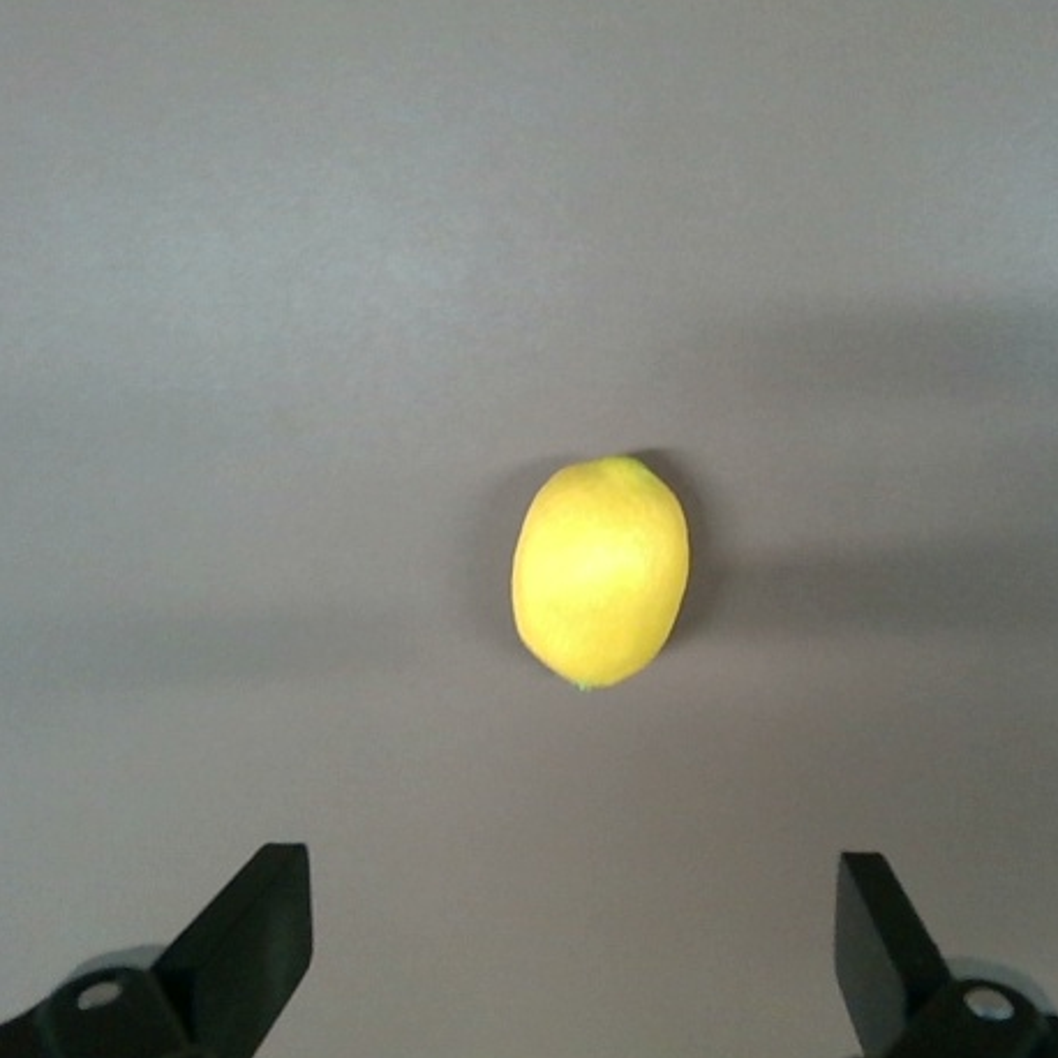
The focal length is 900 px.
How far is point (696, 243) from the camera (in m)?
0.325
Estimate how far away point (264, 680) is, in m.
0.373
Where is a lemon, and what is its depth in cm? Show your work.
Position in the image: (601, 564)
Edge pixels: (600, 458), (600, 684)
Apparent size = 684 − 458 = 226 px
Real size ≈ 8.0 cm
Depth = focal length × real size ÷ apparent size = 900 × 8.0 ÷ 226 = 31.9 cm
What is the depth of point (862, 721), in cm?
37.2
